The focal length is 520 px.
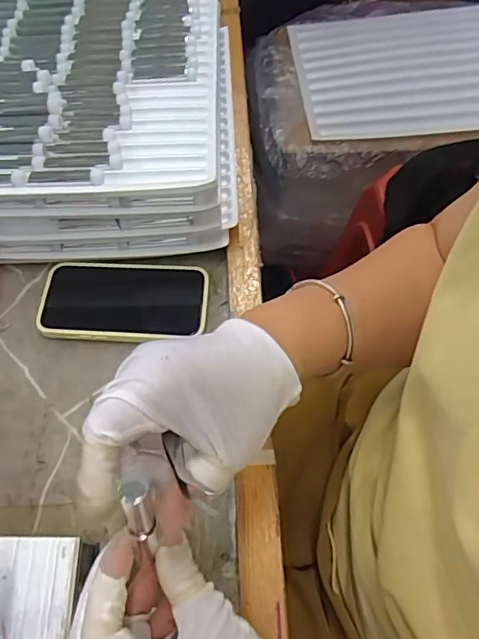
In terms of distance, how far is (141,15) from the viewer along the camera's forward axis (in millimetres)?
529

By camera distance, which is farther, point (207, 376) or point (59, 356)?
point (59, 356)

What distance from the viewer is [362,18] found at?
104.6 cm

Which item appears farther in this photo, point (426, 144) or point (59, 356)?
point (426, 144)

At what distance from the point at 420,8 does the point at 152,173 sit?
913 millimetres

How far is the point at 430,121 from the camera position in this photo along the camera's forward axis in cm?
89.2

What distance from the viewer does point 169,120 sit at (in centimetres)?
45.5

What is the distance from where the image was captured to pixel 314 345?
320mm

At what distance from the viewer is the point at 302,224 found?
103.2cm

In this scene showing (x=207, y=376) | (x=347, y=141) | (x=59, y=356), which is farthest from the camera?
(x=347, y=141)

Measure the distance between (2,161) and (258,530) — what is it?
0.35m

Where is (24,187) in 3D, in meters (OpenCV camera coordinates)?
(-0.177, -0.109, 0.400)

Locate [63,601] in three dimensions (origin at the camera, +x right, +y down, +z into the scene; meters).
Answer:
(-0.107, 0.167, 0.307)

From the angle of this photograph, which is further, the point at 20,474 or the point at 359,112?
the point at 359,112

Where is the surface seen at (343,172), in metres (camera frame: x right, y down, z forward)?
(0.165, -0.245, 0.871)

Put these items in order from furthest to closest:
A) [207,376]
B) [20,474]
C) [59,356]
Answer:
[59,356]
[20,474]
[207,376]

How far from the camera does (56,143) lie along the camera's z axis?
422mm

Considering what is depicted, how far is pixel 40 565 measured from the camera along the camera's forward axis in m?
0.32

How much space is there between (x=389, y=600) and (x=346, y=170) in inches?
27.00

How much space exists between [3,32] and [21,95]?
0.470ft

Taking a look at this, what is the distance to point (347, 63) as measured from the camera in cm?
96.0

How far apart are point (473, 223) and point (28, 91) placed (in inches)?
15.31

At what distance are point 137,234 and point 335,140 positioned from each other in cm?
53.3
